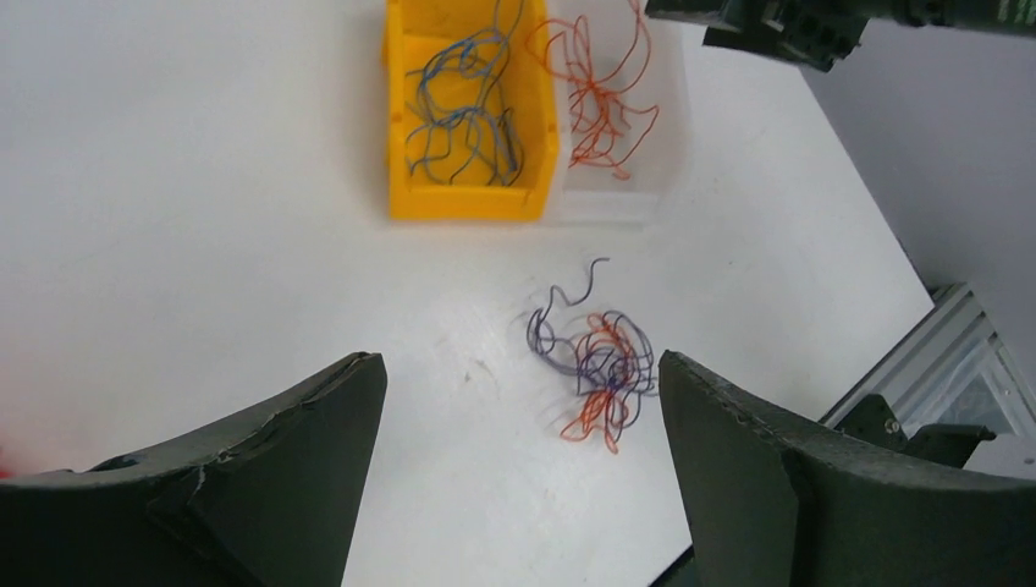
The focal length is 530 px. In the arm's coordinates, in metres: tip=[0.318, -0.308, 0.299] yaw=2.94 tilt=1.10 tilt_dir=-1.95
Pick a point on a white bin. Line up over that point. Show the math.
White bin: at (591, 196)
Where the gripper would land: (405, 387)
Error right in the image ≈ 0.136 m
Error up in the image ≈ 0.153 m
Image right, in the arm's axes = (cos(yaw), sin(yaw)) = (cos(2.94), sin(2.94)) = (-0.980, 0.200)
Image up, in the arm's axes = (-sin(yaw), cos(yaw)) = (-0.200, -0.980)
Move = error right × image right + error up × image up = 0.136 × (-0.980, 0.200) + 0.153 × (-0.200, -0.980) = (-0.164, -0.123) m
Goal = tip + move = (0.318, -0.308) + (-0.164, -0.123) = (0.154, -0.431) m
Length of the move = √((-0.164)² + (-0.123)²) = 0.205 m
Already lined up (within 0.02 m)? 0.205 ≥ 0.02, so no
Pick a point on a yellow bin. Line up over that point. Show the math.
Yellow bin: at (505, 204)
Where the gripper would land: (405, 387)
Error right in the image ≈ 0.064 m
Error up in the image ≈ 0.140 m
Image right, in the arm's axes = (cos(yaw), sin(yaw)) = (cos(2.94), sin(2.94)) = (-0.980, 0.200)
Image up, in the arm's axes = (-sin(yaw), cos(yaw)) = (-0.200, -0.980)
Move = error right × image right + error up × image up = 0.064 × (-0.980, 0.200) + 0.140 × (-0.200, -0.980) = (-0.091, -0.124) m
Goal = tip + move = (0.318, -0.308) + (-0.091, -0.124) = (0.227, -0.432) m
Length of the move = √((-0.091)² + (-0.124)²) = 0.154 m
Already lined up (within 0.02 m)? 0.154 ≥ 0.02, so no
